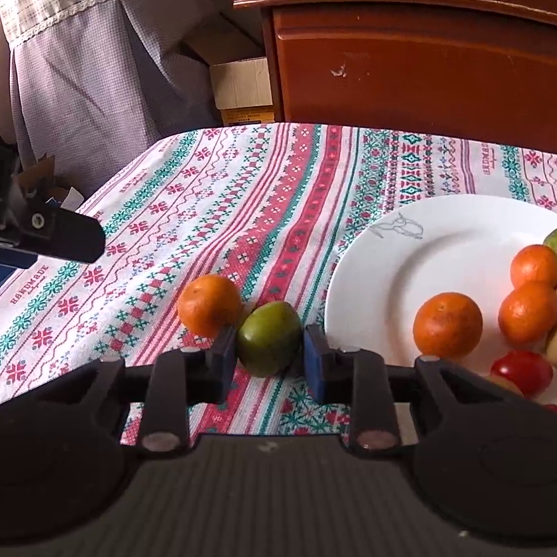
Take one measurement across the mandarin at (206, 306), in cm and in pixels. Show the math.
Real size ≈ 3.2 cm
Opposite edges: (181, 321), (237, 288)
Size in the image = √((237 - 181)² + (321 - 288)²) = 65 px
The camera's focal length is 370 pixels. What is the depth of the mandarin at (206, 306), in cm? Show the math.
Depth = focal length · real size / size in the image = 370 · 3.2 / 65 = 18.2 cm
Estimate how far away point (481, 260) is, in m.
0.189
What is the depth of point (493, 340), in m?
0.147
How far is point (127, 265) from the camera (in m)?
0.234
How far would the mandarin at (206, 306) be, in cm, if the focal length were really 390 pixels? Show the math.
Depth = focal length · real size / size in the image = 390 · 3.2 / 65 = 19.2 cm
